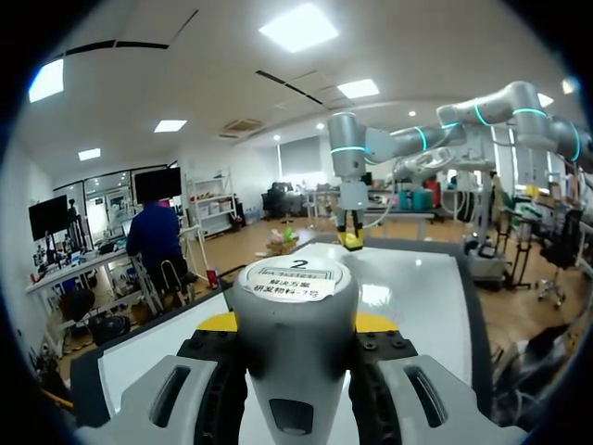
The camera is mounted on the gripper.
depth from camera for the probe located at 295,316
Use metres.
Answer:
0.06 m
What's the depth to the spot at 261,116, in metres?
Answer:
3.63 m
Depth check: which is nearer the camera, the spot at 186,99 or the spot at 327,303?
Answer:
the spot at 327,303
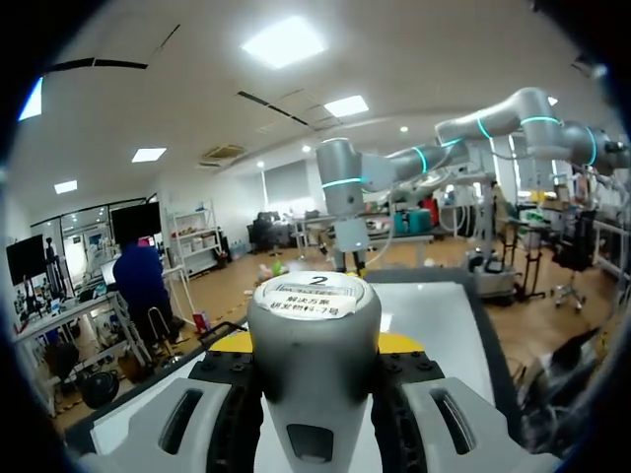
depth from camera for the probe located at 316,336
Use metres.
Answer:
0.06 m
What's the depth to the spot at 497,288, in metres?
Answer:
1.38 m
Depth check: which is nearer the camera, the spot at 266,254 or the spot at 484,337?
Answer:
the spot at 484,337
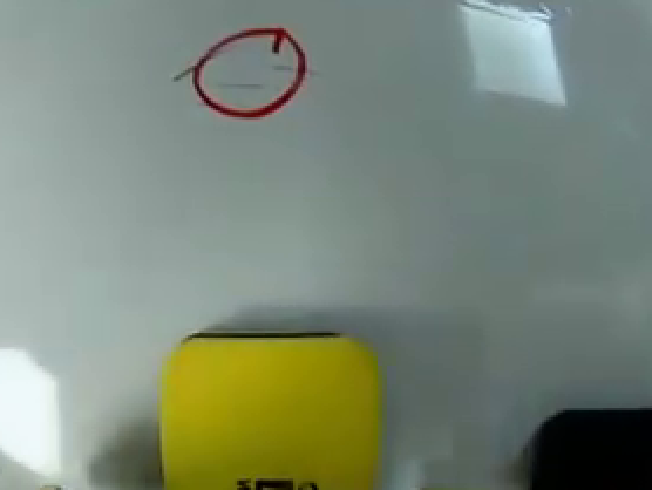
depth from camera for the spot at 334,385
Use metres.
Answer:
0.11 m
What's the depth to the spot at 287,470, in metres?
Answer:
0.10 m
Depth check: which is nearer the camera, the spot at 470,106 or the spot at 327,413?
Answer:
the spot at 327,413
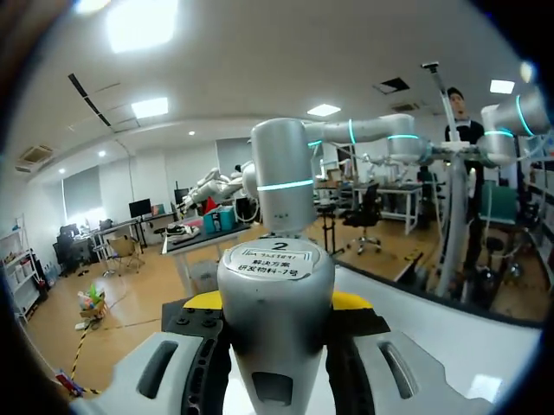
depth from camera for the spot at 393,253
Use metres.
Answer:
2.06 m
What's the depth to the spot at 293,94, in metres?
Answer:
2.87 m
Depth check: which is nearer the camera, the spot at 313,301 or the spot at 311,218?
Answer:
the spot at 313,301
